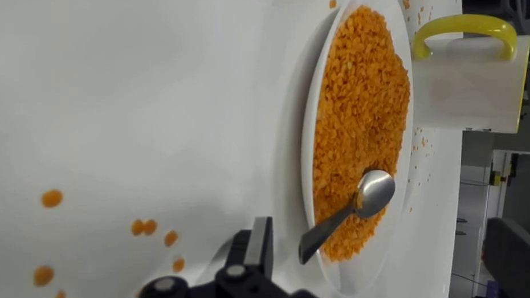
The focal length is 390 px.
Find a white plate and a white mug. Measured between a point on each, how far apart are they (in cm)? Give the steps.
White plate: pixel (350, 274), depth ≈ 24.6 cm
White mug: pixel (469, 69), depth ≈ 31.4 cm
Difference in the image plane ≈ 18.2 cm
Depth difference = 31.4 - 24.6 = 6.8 cm
Total distance = √(difference in the image plane² + depth difference²) = √(18.2² + 6.8²) = 19.4 cm
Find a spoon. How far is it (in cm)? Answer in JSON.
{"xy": [375, 189], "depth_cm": 25.8}
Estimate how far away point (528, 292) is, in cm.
13.0
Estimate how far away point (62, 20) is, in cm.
8.8
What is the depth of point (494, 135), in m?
2.37
